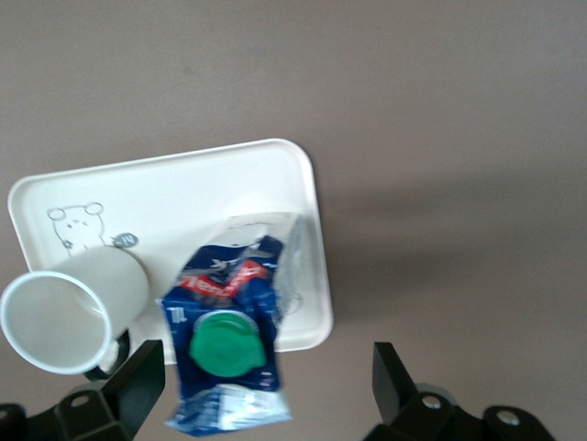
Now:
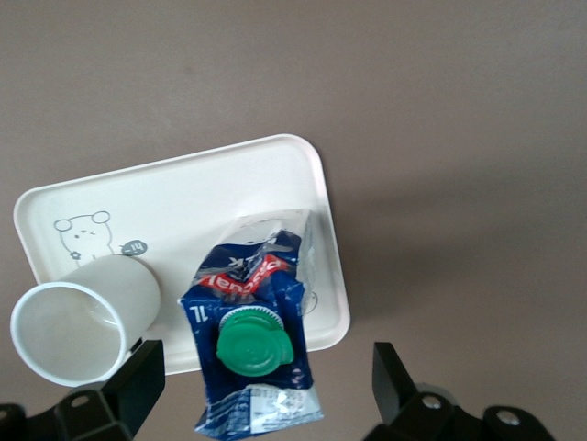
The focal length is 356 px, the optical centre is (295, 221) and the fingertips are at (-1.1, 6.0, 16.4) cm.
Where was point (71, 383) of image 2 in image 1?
[56, 369]
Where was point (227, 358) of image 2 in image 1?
[200, 358]
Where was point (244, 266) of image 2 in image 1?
[226, 269]
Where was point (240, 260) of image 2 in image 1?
[223, 262]
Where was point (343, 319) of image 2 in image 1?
[326, 321]
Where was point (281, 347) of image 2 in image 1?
[252, 351]
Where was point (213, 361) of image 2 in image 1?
[188, 360]
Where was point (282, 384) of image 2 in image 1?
[250, 385]
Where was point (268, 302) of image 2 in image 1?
[243, 308]
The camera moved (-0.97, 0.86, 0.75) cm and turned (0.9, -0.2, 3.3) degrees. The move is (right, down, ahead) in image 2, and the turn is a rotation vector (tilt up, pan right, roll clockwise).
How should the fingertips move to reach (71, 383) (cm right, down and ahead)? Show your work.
Match in image 1: (56, 369)
Lens distortion: small
With the camera's turn undone = (56, 369) rotated by (-0.9, 0.2, -3.3) degrees = (65, 389)
Parallax in x = 65 - 71 = -6 px, too small to triangulate
Depth by eye: about 29.6 cm
Right of the camera: about -18.9 cm
Down from the camera: about 13.6 cm
From the fingertips = (right, down, depth) - fingertips = (-18.9, 13.6, 29.6) - (-1.1, 6.0, 16.4) = (-17.8, 7.6, 13.2) cm
Would closing now pinch that exact spot? no
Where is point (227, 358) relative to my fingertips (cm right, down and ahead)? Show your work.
Match in image 1: (200, 358)
Lens distortion: small
With the camera's turn undone = (200, 358) rotated by (-0.9, 0.2, -3.3) degrees = (209, 370)
Parallax in x = 209 - 227 = -18 px
Pixels from centre = 209 - 295 = -86 px
Depth = (focal length * move right - pixels from centre * move ahead) / parallax = (356 * (-0.97) - (-86) * 0.75) / (-18) = (-345.32 - (-64.5)) / (-18) = -280.82 / (-18) = 15.6 cm
Right of the camera = (x - centre x) * depth / focal length = (227 - 295) * 15.6 / 356 = -3.0 cm
Down from the camera = (y - centre y) * depth / focal length = (358 - 221) * 15.6 / 356 = 6.0 cm
From the fingertips = (right, down, depth) - fingertips = (-3.0, 6.0, 15.6) - (-1.1, 6.0, 16.4) = (-1.9, 0.0, -0.8) cm
Would closing now pinch that exact spot? yes
